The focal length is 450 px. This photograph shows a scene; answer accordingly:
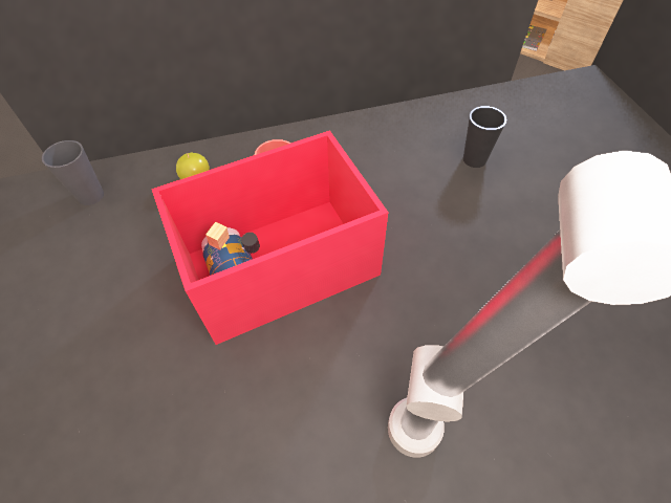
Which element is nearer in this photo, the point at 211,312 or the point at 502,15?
the point at 211,312

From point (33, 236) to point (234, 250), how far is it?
0.425 meters

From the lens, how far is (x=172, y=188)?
2.284 ft

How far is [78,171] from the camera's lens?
828 millimetres

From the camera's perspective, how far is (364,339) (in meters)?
0.728

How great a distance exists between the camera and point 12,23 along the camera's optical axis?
101.2 centimetres

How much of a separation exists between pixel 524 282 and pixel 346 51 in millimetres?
1157

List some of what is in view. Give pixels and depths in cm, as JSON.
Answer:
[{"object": "block", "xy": [217, 236], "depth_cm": 71.4}, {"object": "cup", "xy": [480, 136], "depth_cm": 87.0}]

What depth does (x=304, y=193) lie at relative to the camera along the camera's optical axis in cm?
84.0

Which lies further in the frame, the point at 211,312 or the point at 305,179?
the point at 305,179

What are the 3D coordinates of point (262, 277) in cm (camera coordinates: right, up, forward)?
(-10.3, -3.6, 64.0)

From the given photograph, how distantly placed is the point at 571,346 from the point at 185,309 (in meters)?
0.630

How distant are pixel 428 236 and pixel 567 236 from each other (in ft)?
1.981

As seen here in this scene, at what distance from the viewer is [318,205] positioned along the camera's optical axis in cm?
88.6

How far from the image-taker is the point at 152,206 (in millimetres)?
896

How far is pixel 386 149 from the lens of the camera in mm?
981

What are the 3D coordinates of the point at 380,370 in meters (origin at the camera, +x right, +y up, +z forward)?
(0.068, -0.183, 0.697)
